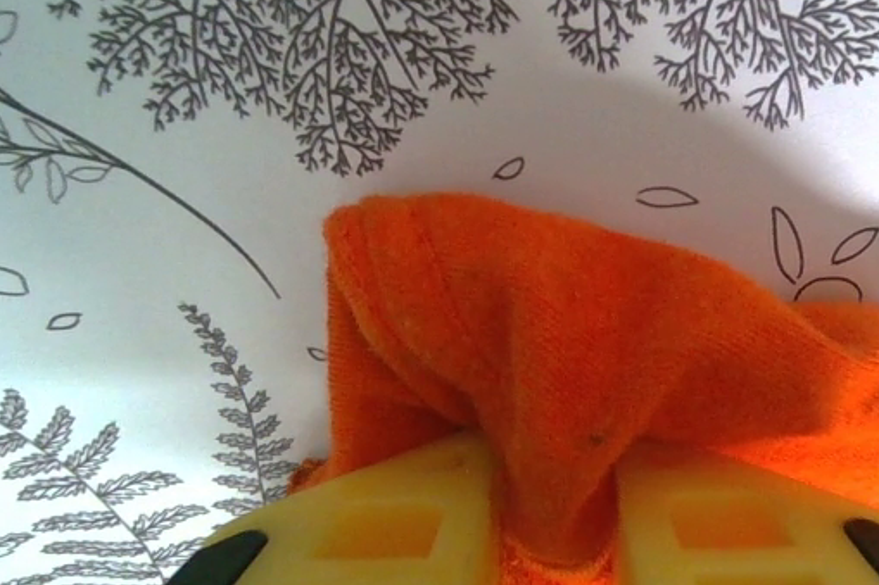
What would it take, sideways and vertically, for the arm to point at the orange t-shirt seen at column 674, row 363? In millimetres, please. right: 14, up: 22
How far off is the orange t-shirt seen at column 674, row 363 from whoever took this picture? In millimetres, please. Leave out the unit. 78
